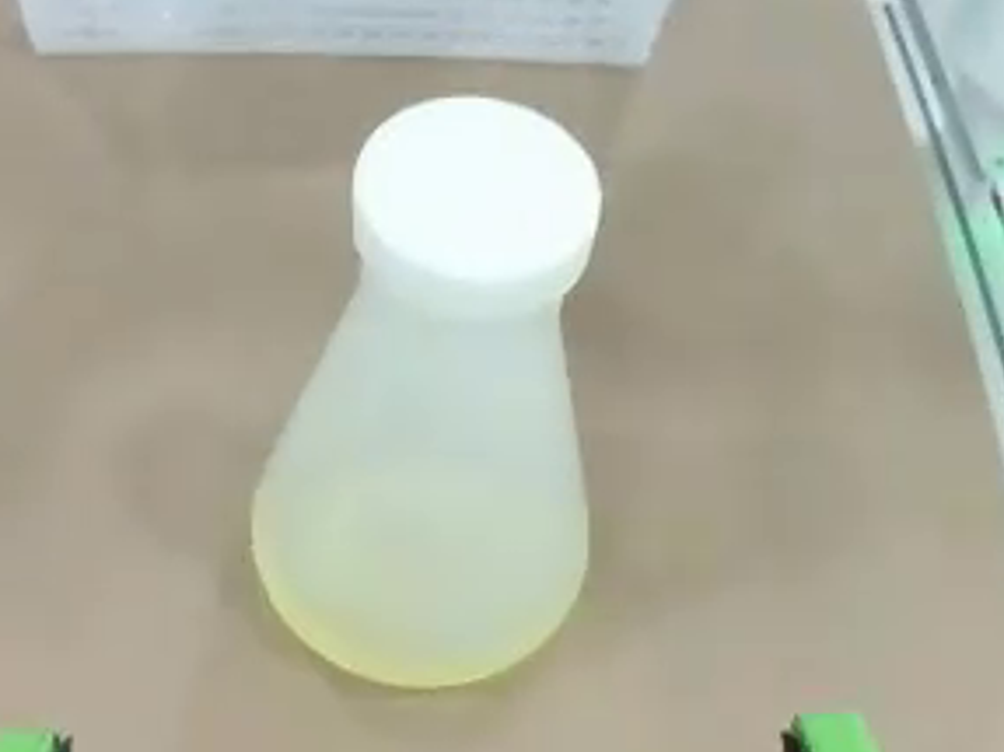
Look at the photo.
In this image, is the small round white cap narrower than 2 cm? Answer yes or no. Answer: no
Camera distance of the small round white cap? I need it in centimetres. Just the number. Answer: 25.1
